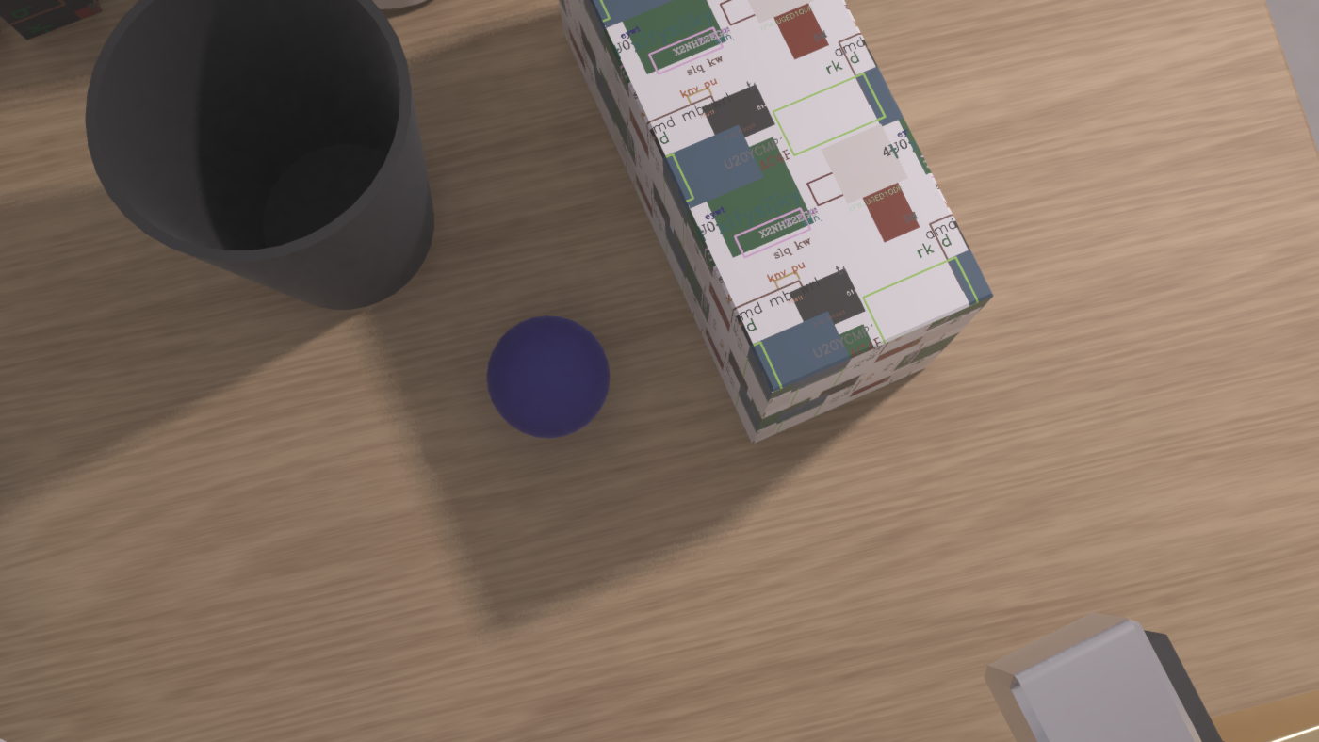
Is the point at (670, 35) farther from the camera than the cup seen at (267, 142)? (yes/no)
No
Estimate the distance between the camera and the ball seen at (548, 377).
About 41.4 centimeters
Has the point at (357, 113) got more than 80 centimeters of space between it and the camera? (yes/no)
No
Okay, the point at (1134, 107) versus the point at (958, 236): which one's closer to the camera?
The point at (958, 236)
Find the distance between the point at (1214, 52) and the camera.
About 47.3 centimeters
what depth is the point at (1052, 382) at
About 45.1 centimeters
From where this photo was taken, how far away is the point at (1177, 15)?
About 47.6 centimeters
